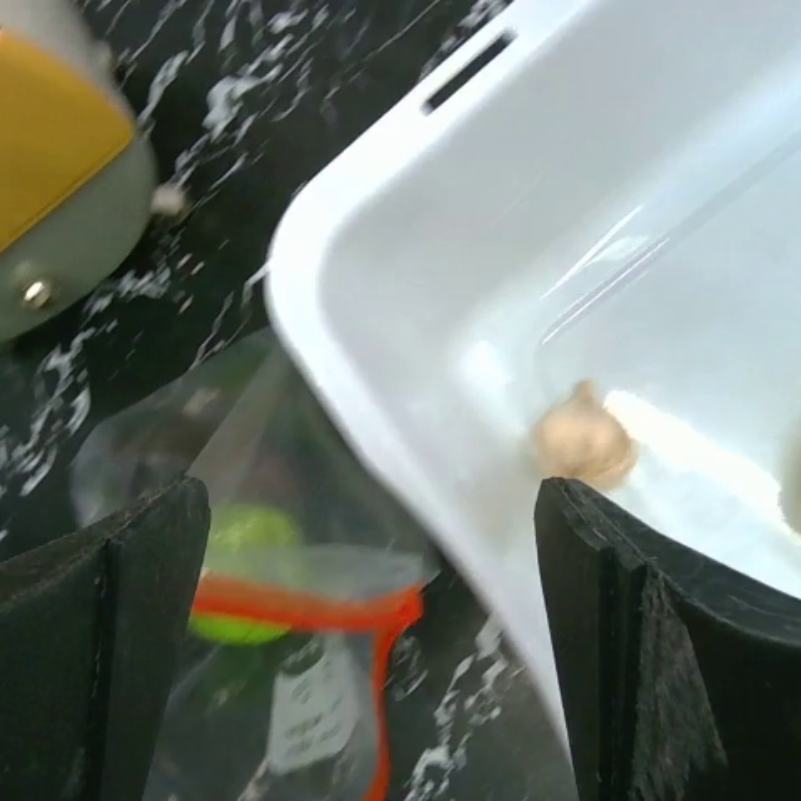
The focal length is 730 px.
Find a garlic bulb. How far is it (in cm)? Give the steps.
Position in the image: (588, 451)
Edge pixels: (550, 409), (618, 485)
Apparent span = sqrt((618 - 550)**2 + (485 - 409)**2) = 102 px
Real span ~ 4.7 cm
Distance = focal length * real span / apparent span = 730 * 4.7 / 102 = 33.6 cm
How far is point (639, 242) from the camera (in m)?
0.36
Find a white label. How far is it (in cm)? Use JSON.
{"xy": [312, 696], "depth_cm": 39.5}
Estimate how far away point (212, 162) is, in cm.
45.6
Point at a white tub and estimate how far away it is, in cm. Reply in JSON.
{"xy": [641, 224], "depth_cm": 36.4}
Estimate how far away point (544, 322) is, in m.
0.38
